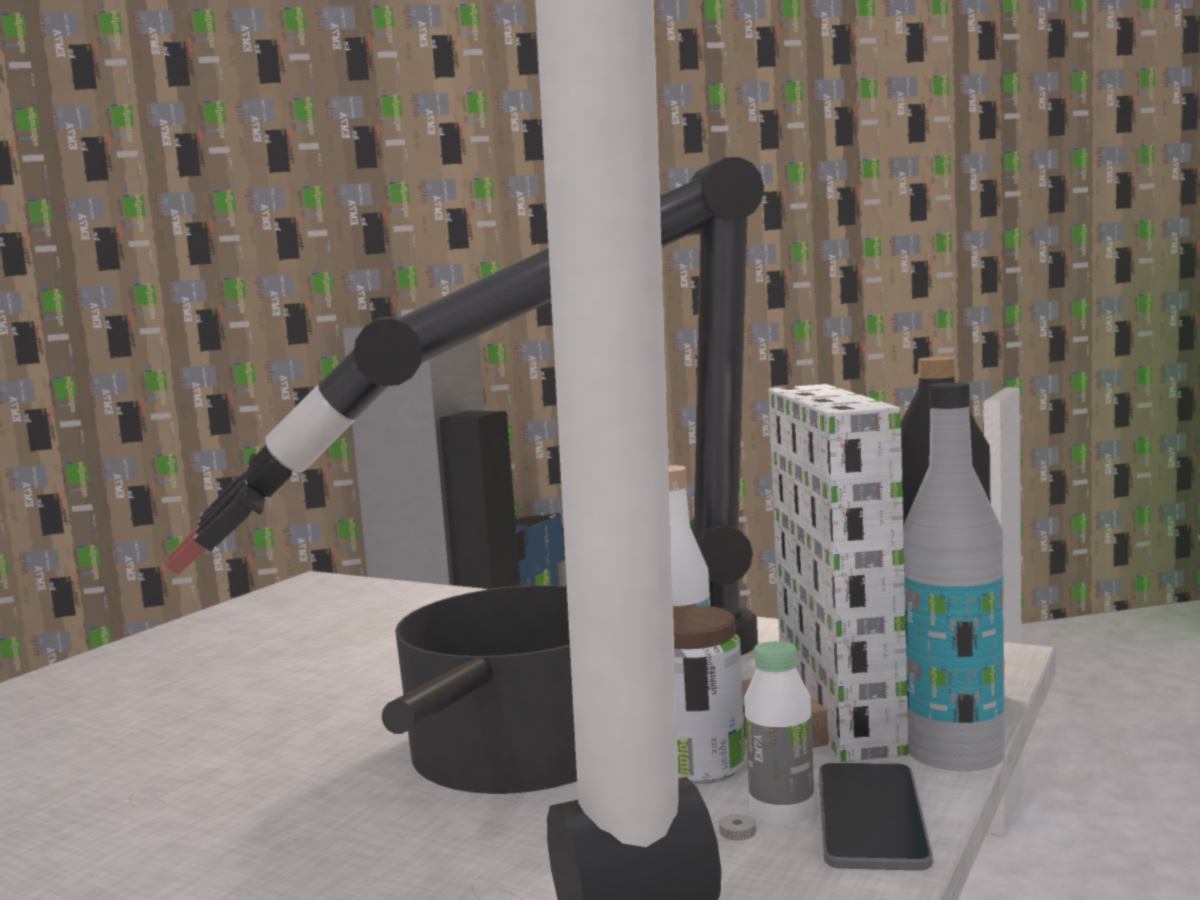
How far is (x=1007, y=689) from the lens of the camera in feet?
3.374

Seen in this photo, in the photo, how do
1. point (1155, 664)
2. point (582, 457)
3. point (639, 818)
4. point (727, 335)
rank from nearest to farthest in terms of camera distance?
1. point (582, 457)
2. point (639, 818)
3. point (727, 335)
4. point (1155, 664)

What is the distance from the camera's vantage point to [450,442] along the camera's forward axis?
2892 mm

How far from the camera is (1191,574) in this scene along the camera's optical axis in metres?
3.809

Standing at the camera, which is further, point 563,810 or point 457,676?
point 457,676

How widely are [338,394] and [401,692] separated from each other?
1.033 ft

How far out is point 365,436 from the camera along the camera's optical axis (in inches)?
118.45

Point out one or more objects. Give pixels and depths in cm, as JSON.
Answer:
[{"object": "gear", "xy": [737, 827], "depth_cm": 79.3}]

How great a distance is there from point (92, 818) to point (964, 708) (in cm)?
69.7

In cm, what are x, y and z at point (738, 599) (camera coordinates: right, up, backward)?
(14.7, -15.8, -117.7)

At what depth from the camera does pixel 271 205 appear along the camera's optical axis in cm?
306.8

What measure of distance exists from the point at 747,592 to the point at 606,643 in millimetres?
3042

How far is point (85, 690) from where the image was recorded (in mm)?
1191

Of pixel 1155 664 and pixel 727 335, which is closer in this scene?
pixel 727 335

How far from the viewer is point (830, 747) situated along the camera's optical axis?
93.1cm

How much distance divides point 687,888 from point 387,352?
1.972 ft

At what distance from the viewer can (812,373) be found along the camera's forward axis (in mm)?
3442

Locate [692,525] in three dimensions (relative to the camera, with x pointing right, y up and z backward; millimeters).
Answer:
(99, -81, -1188)
